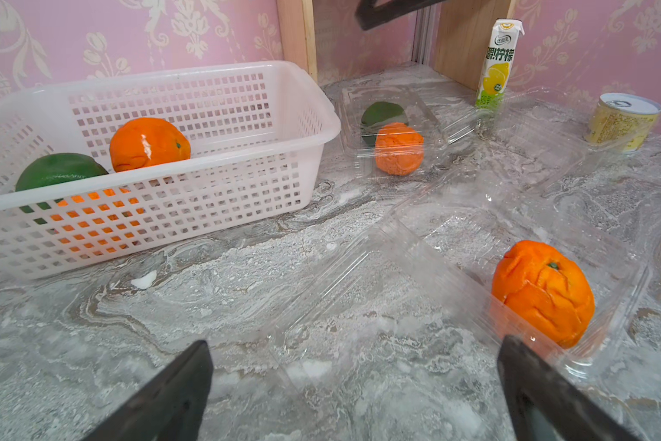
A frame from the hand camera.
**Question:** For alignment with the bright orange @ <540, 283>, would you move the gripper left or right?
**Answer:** Right, no doubt.

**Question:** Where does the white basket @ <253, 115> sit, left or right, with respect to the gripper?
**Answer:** That's left.

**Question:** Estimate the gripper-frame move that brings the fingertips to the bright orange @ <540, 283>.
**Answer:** Go 12.6 cm to the right, 5.9 cm down and 8.8 cm forward.

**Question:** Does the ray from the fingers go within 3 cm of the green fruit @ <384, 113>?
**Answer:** no

